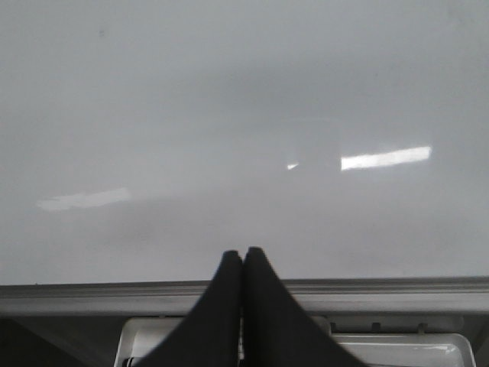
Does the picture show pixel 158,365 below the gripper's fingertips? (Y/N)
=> Y
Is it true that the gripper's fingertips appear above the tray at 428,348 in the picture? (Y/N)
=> Y
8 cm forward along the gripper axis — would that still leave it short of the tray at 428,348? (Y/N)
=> Y
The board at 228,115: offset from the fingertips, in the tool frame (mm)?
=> 10 mm left, 29 mm up, 110 mm forward
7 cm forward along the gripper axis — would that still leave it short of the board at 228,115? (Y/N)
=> Y
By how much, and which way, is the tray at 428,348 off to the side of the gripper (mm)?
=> 157 mm right
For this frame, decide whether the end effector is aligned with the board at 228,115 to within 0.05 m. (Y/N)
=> Y
